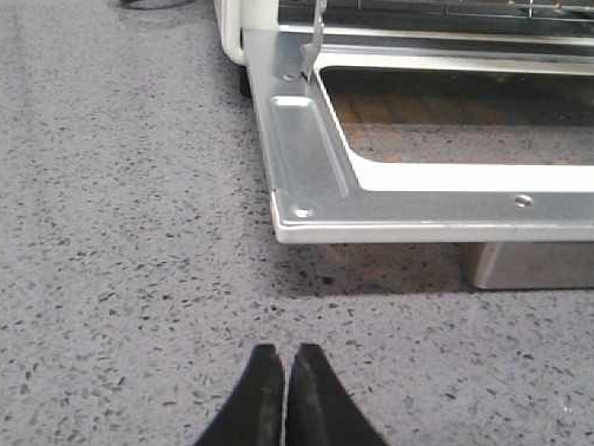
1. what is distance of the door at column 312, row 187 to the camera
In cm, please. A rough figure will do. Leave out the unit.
19
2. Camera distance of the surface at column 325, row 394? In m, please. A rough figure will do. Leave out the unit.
0.09
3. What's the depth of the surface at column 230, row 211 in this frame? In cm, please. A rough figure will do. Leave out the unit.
24
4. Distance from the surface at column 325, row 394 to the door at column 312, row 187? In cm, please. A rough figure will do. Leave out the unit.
11
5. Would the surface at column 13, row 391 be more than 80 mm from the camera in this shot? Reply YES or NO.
YES
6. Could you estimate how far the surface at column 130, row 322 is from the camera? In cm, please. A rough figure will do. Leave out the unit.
18
